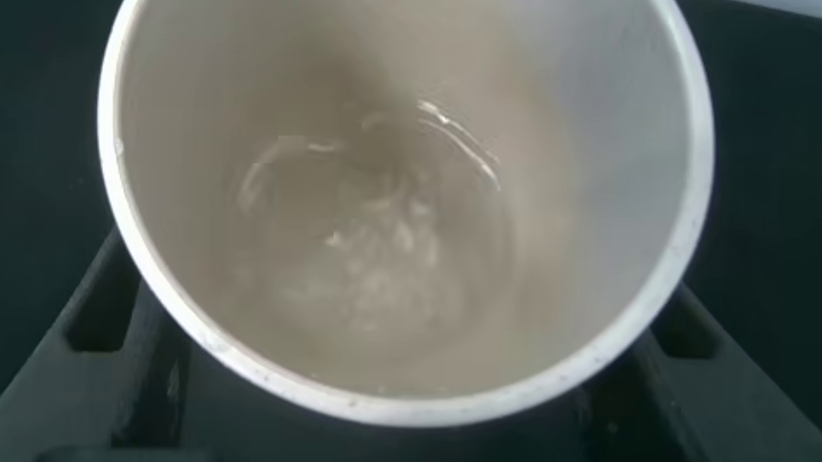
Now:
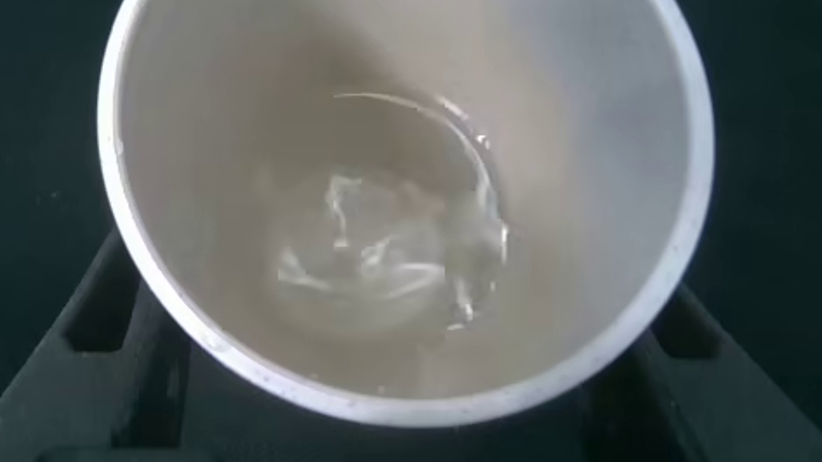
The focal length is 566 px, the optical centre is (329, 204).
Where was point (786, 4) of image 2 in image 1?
hidden
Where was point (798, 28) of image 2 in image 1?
hidden
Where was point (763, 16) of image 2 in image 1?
hidden
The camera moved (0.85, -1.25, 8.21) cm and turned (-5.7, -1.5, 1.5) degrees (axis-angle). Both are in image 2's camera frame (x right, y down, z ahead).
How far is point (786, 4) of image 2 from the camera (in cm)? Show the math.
Same point in image 1: hidden, so can't triangulate
Depth: about 20.4 cm
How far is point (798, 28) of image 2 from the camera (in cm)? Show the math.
Same point in image 1: hidden, so can't triangulate
Depth: about 20.2 cm
